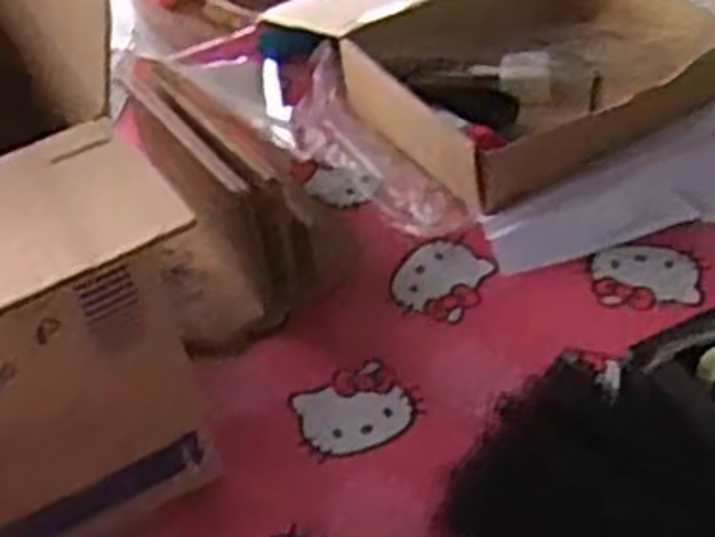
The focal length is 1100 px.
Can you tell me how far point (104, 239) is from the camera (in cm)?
41.7

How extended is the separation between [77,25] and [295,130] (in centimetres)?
44.8

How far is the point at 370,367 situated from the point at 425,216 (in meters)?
0.148

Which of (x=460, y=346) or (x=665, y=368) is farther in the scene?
(x=460, y=346)

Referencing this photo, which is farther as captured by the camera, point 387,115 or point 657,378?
point 387,115

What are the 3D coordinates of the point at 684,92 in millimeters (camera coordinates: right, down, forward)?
(263, -141, 890)

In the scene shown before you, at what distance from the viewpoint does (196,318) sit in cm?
82.5

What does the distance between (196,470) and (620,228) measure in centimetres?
37.8

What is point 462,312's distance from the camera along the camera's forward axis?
0.817 m

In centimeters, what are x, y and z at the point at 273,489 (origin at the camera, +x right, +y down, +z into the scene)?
(-5.5, 14.4, 71.7)

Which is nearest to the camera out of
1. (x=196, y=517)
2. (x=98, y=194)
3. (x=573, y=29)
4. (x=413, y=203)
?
(x=98, y=194)

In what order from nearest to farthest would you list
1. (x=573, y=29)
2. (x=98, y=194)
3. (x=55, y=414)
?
1. (x=98, y=194)
2. (x=55, y=414)
3. (x=573, y=29)

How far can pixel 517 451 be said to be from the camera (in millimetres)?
672

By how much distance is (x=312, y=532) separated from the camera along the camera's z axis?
693mm

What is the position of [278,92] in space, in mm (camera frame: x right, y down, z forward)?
(-73, -162, 1021)

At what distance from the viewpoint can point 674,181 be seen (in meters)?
0.871

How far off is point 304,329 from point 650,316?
251 millimetres

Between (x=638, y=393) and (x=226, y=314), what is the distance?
0.331 m

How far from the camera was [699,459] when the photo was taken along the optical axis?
62.2 centimetres

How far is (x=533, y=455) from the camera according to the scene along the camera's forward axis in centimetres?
66.8

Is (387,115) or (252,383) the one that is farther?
(387,115)

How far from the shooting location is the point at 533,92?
0.966 m

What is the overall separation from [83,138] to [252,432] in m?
0.312
